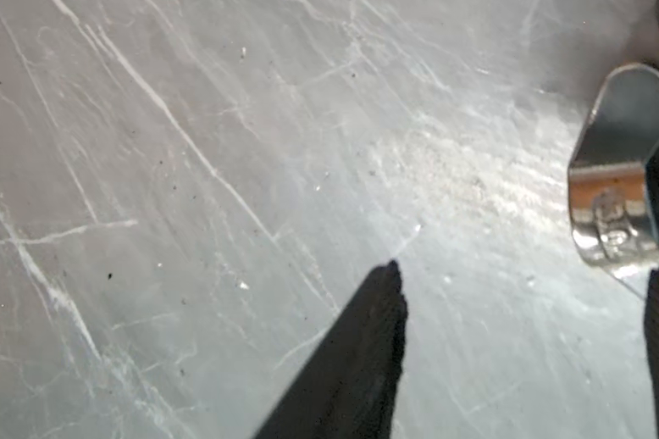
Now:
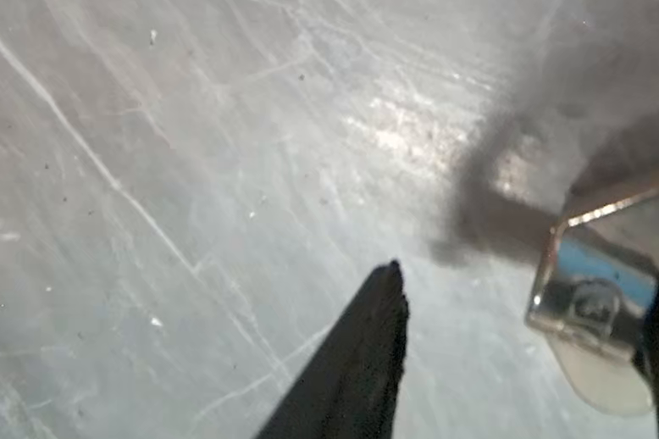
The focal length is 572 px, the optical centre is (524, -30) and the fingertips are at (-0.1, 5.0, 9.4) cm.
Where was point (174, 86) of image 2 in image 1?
[259, 90]
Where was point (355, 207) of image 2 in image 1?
[395, 175]
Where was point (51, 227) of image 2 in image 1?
[163, 212]
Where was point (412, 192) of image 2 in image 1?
[437, 160]
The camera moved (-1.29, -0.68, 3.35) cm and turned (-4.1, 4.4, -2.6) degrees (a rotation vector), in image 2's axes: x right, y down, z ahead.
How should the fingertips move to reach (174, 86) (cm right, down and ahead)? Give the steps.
Same point in image 1: (259, 90)
Lens distortion: small
Without the rotation = (259, 90) rotated by (4.1, -4.4, 2.6) degrees = (203, 38)
Parallax in y = 38 - 86 = -48 px
Pixels from centre = 38 - (-30) = 68 px
Depth = (focal length * move down - pixels from centre * move ahead) / parallax = (572 * (-0.68) - 68 * 3.35) / (-48) = (-388.96 - 227.8) / (-48) = -616.76 / (-48) = 12.8 cm
Right of the camera = (x - centre x) * depth / focal length = (174 - 524) * 12.8 / 572 = -7.8 cm
Down from the camera = (y - centre y) * depth / focal length = (86 - (-30)) * 12.8 / 572 = 2.6 cm
From the fingertips = (right, down, depth) - fingertips = (-7.8, 2.6, 12.8) - (-0.1, 5.0, 9.4) = (-7.7, -2.4, 3.4) cm
Between the fingers? no
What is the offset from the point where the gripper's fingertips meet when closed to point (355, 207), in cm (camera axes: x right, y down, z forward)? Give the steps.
Same point in image 1: (395, 175)
Lens distortion: small
Without the rotation = (395, 175) rotated by (4.1, -4.4, 2.6) degrees = (343, 127)
Parallax in y = 127 - 207 = -80 px
Pixels from centre = 127 - (-30) = 157 px
Depth = (focal length * move down - pixels from centre * move ahead) / parallax = (572 * (-0.68) - 157 * 3.35) / (-80) = (-388.96 - 525.95) / (-80) = -914.91 / (-80) = 11.4 cm
Right of the camera: about -3.4 cm
Down from the camera: about 4.4 cm
From the fingertips = (right, down, depth) - fingertips = (-3.4, 4.4, 11.4) - (-0.1, 5.0, 9.4) = (-3.3, -0.6, 2.0) cm
Between the fingers? no
